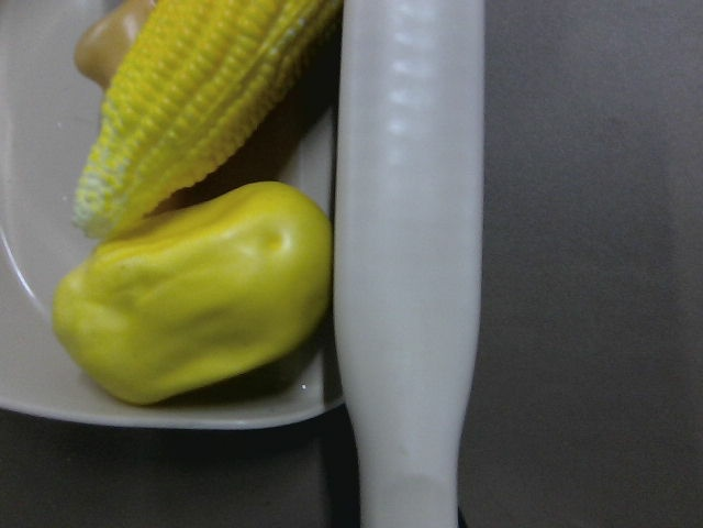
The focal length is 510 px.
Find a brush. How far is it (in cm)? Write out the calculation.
Location: (406, 275)
Edge pixels: (335, 262), (481, 264)
Span in the image = √((481 - 335)² + (264 - 262)²) = 146 px
Real span ≈ 3.8 cm
Depth = focal length · real span / span in the image = 510 · 3.8 / 146 = 13.3 cm
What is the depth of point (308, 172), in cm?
20.3
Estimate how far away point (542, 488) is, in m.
0.183
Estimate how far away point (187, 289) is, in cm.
14.4
